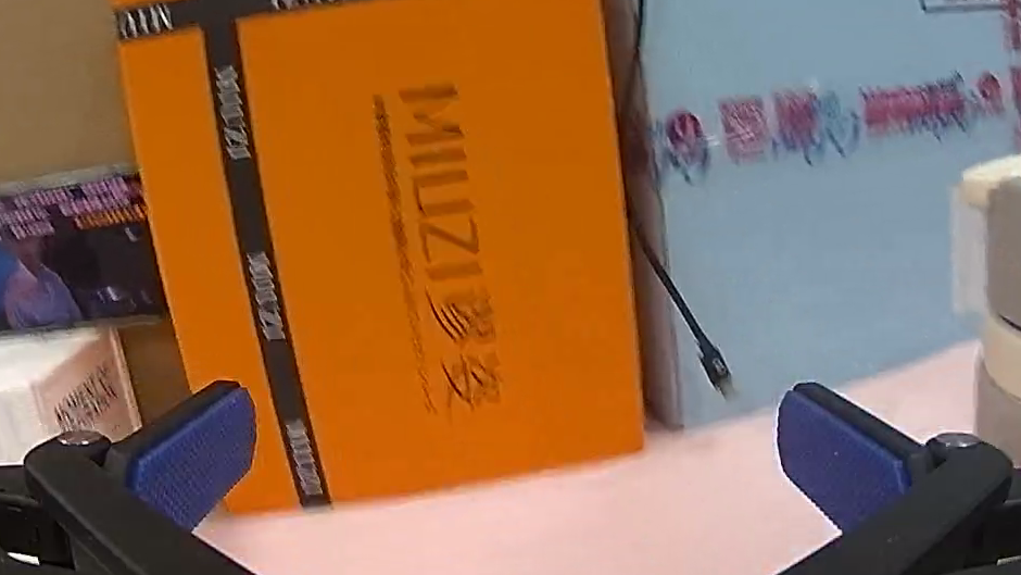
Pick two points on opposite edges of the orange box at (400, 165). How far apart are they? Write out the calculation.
Actual size ~ 20.5 cm
Opposite edges: (147, 200), (614, 136)
Size in the image = sqrt((614 - 147)**2 + (200 - 136)**2) = 471 px
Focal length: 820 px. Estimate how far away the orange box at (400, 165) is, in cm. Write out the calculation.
Depth = focal length * actual size / size in the image = 820 * 20.5 / 471 = 35.7 cm
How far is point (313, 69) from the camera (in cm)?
32.7
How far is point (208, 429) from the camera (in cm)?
11.8
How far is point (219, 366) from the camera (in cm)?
34.2
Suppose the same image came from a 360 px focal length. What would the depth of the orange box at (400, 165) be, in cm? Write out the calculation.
Depth = focal length * actual size / size in the image = 360 * 20.5 / 471 = 15.7 cm
